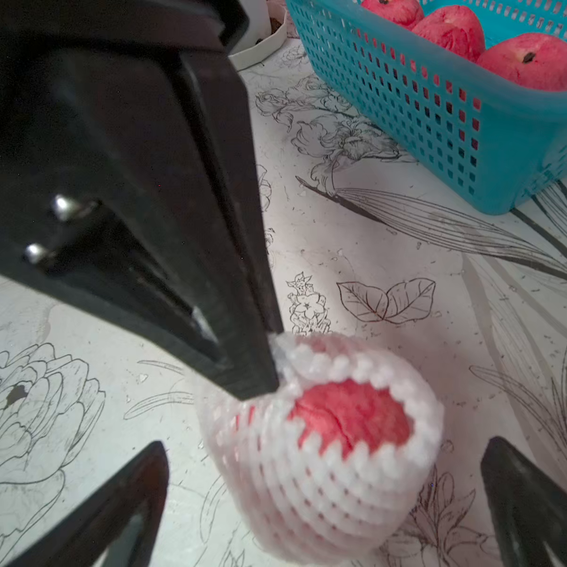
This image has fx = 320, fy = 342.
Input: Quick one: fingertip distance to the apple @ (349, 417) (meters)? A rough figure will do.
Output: roughly 0.02 meters
